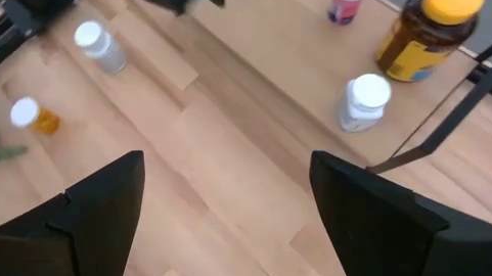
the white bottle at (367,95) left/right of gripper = right
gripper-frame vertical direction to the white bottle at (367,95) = down
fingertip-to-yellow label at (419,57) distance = 36 cm
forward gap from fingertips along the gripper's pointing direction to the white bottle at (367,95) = 24 cm
